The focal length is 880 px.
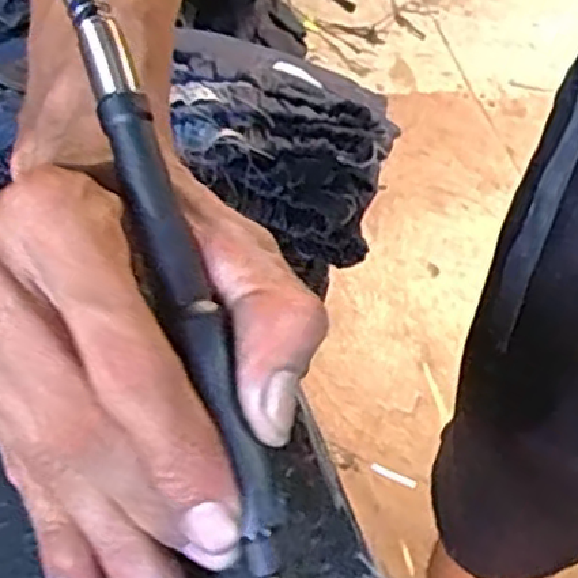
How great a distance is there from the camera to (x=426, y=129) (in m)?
2.020

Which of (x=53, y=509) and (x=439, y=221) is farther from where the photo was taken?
(x=439, y=221)

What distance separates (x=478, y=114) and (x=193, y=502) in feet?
6.531

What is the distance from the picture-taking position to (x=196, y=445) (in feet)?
0.686

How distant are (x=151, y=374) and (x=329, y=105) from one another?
49.2cm

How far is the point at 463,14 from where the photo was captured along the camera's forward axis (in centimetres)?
241.2

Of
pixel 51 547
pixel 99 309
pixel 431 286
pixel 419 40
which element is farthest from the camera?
pixel 419 40

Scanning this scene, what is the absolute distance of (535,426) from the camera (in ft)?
1.830

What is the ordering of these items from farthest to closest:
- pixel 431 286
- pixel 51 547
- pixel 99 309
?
pixel 431 286 → pixel 51 547 → pixel 99 309

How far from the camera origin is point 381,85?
217.1 cm

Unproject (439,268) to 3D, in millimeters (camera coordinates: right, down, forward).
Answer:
(288, -39, 1686)

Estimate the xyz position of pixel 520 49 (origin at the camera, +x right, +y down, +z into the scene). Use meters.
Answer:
(0.609, -0.631, 2.305)

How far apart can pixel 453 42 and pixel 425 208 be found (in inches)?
27.87

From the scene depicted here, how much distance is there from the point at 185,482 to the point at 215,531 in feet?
0.051

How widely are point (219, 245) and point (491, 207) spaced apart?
1.662m

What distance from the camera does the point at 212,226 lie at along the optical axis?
0.248 metres

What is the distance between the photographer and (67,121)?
29.5 centimetres

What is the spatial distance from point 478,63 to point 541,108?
0.815 ft

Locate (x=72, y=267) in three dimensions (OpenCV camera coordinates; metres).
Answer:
(-0.050, -0.005, 0.206)

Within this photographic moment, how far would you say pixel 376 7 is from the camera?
2.421 meters

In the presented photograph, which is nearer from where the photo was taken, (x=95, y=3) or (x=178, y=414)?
(x=178, y=414)

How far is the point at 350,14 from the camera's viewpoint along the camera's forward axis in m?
2.390
